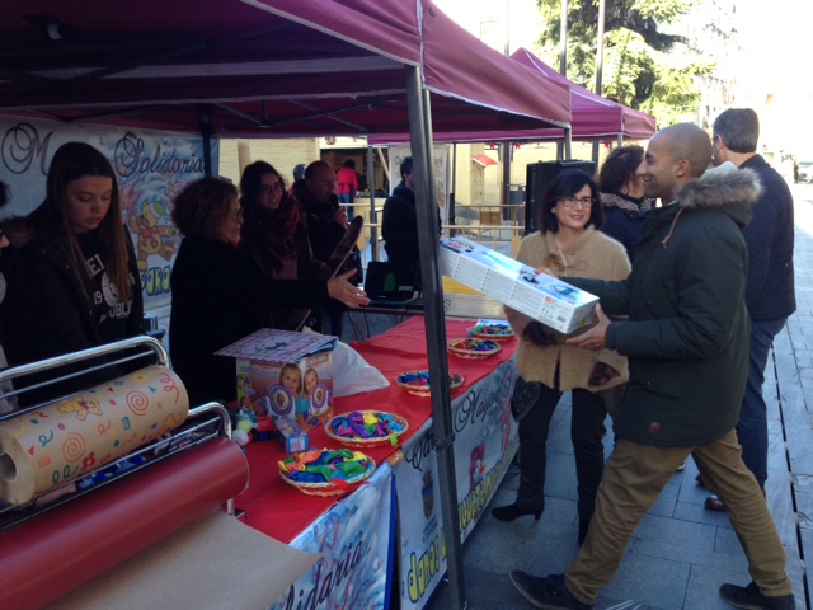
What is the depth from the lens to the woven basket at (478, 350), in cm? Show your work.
Edges: (447, 347), (500, 351)
Real size parallel to the image plane: about 28.2 cm
Size in pixels = sqrt((500 - 447)^2 + (351 - 347)^2) = 53 px
Focal length: about 690 px
Depth = focal length * real size / size in pixels = 690 * 28.2 / 53 = 367.1 cm
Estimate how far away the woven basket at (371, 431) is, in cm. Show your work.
Edges: (324, 428), (408, 428)
Real size parallel to the image plane: about 28.4 cm
Size in pixels = 408 - 324 = 84 px
Depth = focal length * real size / size in pixels = 690 * 28.4 / 84 = 233.3 cm
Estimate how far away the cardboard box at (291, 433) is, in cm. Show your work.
Edges: (287, 418), (287, 454)
Real size parallel to the image plane: about 11.8 cm
Size in pixels = 454 - 418 = 36 px
Depth = focal length * real size / size in pixels = 690 * 11.8 / 36 = 226.2 cm
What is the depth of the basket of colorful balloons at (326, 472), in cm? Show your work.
Edges: (278, 467), (376, 467)
Real size parallel to the image plane: about 29.2 cm
Size in pixels = 376 - 278 = 98 px
Depth = focal length * real size / size in pixels = 690 * 29.2 / 98 = 205.6 cm
